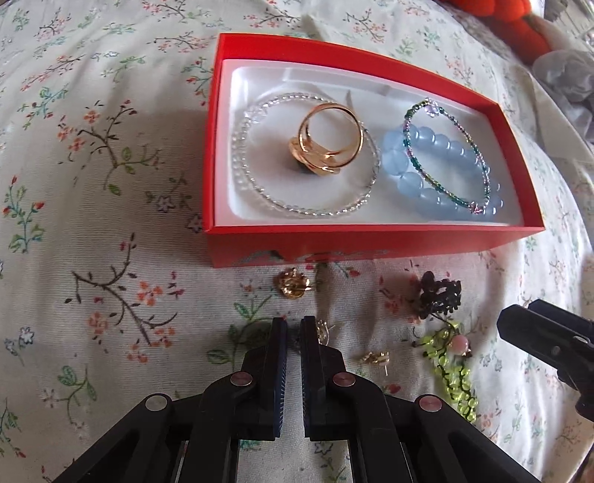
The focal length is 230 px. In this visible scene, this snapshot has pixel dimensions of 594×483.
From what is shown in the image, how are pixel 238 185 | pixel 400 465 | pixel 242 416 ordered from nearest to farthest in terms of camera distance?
pixel 400 465
pixel 242 416
pixel 238 185

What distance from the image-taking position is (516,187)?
0.129 meters

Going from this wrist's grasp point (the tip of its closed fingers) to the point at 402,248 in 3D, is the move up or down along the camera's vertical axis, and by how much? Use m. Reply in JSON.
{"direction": "up", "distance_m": 0.036}

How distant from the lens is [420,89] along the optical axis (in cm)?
12.5

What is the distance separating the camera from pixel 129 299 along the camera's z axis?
0.330ft

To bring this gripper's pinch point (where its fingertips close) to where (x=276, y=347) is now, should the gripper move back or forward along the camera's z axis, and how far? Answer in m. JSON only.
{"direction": "back", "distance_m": 0.034}

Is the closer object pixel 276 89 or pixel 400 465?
pixel 400 465

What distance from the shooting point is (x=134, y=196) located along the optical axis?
11.2 cm

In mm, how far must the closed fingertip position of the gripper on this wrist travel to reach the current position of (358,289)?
34

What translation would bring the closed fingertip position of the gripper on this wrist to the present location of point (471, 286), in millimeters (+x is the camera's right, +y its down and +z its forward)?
(115, -11, 22)

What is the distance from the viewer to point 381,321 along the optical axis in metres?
0.132

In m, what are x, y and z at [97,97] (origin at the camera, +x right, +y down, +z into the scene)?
(-0.128, -0.098, 0.117)

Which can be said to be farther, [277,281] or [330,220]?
[277,281]

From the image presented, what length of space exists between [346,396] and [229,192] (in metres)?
0.076

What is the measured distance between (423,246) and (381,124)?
0.063m

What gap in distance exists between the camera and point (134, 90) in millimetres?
126

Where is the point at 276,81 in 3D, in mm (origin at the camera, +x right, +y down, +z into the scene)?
(-10, -79, 110)

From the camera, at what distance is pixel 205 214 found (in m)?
0.071

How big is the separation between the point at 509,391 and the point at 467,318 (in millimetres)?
84

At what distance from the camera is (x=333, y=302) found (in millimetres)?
132

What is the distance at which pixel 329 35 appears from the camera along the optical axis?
0.197 metres

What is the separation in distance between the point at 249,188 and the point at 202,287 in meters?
0.051

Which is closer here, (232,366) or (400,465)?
(400,465)

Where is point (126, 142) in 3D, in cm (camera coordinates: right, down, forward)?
(-9.2, -5.8, 11.7)

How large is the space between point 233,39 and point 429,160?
0.109 meters

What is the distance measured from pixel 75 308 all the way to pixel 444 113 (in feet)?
0.687

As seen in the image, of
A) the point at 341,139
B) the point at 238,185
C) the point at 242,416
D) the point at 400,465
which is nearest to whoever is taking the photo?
the point at 400,465
